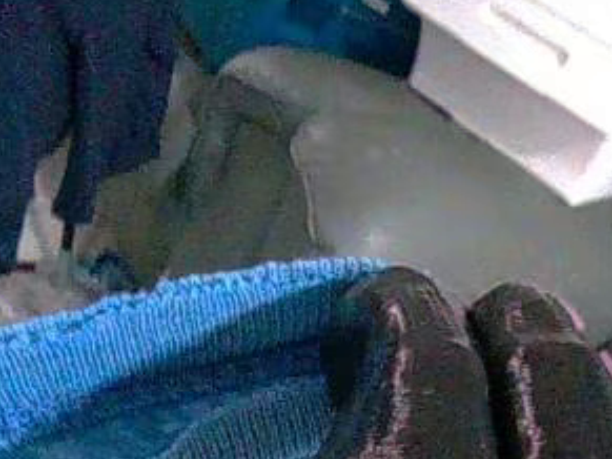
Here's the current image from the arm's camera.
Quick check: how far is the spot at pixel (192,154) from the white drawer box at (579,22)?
About 52.9 centimetres, straight-line.
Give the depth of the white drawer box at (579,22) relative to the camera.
Close to 97.3 centimetres.
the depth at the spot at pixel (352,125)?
It's about 99.2 centimetres away.
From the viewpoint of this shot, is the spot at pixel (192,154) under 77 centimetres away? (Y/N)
N
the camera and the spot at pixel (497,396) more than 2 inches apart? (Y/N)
Y
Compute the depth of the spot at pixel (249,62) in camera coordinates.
Roughly 110.3 centimetres.
